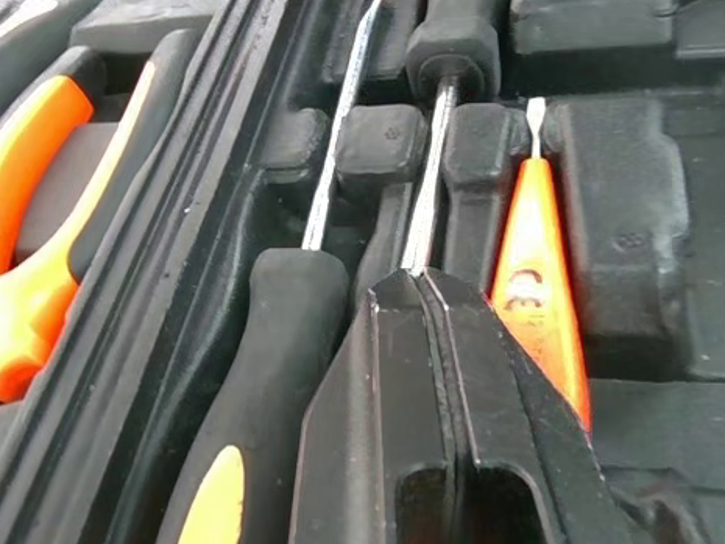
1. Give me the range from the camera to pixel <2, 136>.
5.7 inches
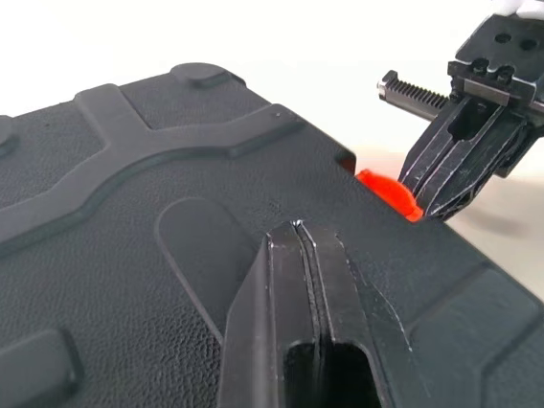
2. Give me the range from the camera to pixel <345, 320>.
2.4 inches
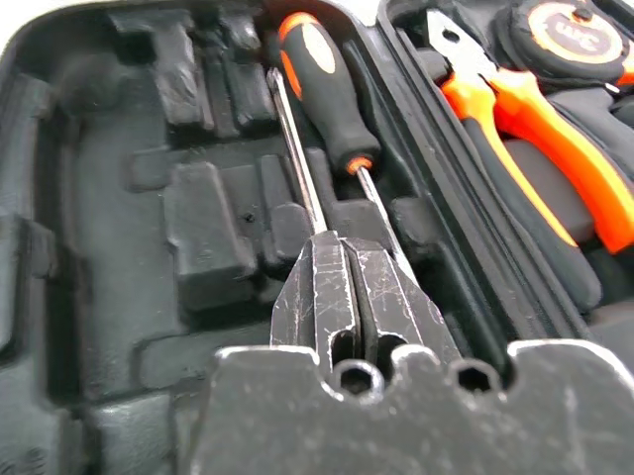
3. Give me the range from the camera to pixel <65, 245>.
4.7 inches
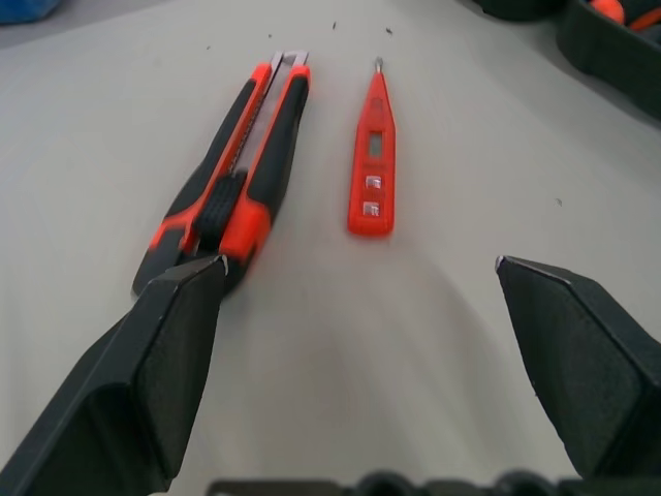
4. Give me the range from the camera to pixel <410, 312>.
5.2 inches
